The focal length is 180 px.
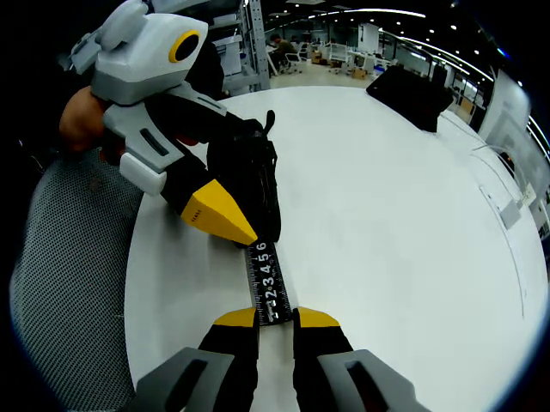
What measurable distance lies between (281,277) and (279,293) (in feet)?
0.055

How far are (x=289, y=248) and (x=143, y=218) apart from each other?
188 mm

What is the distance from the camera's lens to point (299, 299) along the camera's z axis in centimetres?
13.0

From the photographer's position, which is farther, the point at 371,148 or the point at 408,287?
the point at 371,148

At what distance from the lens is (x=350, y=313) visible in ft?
0.391

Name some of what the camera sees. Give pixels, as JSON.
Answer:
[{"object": "mesh chair seat", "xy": [73, 284]}]

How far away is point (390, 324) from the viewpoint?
10.8 centimetres

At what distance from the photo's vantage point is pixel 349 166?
20.7cm

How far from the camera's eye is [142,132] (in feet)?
0.286

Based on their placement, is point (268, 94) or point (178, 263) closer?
point (178, 263)

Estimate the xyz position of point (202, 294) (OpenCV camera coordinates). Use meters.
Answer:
(-0.063, 0.066, 0.137)

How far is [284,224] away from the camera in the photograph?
0.169m

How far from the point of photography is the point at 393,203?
6.77 inches

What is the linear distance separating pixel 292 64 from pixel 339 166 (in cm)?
369.0

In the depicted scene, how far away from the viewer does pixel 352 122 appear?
0.902ft

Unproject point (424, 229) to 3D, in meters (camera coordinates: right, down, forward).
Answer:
(0.162, 0.013, 0.151)

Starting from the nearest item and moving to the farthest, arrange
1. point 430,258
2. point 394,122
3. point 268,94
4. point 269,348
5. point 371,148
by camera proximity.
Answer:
point 269,348 < point 430,258 < point 371,148 < point 394,122 < point 268,94

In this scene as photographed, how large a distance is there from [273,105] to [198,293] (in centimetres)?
37.1
